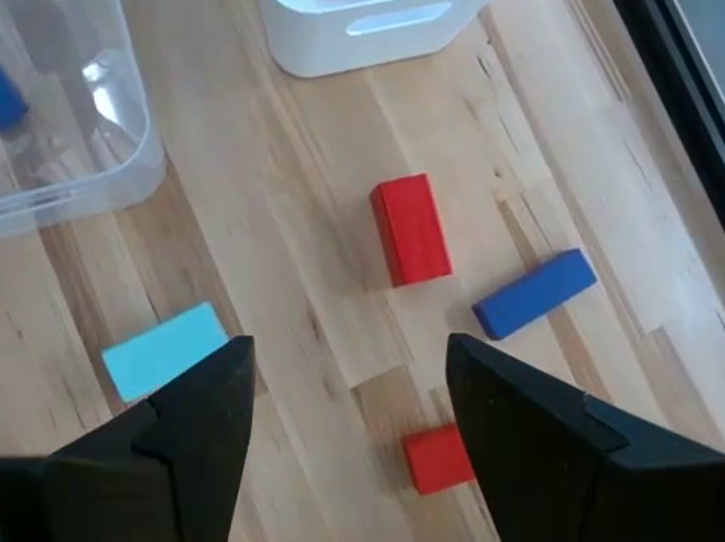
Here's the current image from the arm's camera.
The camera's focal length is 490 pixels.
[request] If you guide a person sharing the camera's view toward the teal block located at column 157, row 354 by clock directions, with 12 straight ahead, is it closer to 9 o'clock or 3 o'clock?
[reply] 9 o'clock
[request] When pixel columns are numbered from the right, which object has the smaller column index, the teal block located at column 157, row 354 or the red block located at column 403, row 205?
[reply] the red block
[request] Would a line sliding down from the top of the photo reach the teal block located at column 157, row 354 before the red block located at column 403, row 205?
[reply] no
